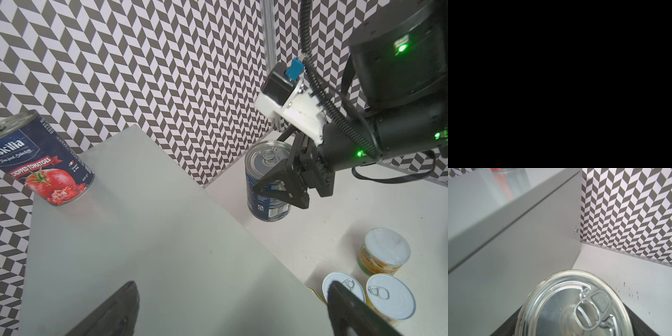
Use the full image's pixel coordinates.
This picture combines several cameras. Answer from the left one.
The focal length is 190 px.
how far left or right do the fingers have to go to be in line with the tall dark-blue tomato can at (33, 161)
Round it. 0.25 meters to the left
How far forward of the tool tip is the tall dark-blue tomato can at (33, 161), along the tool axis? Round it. 0.17 meters
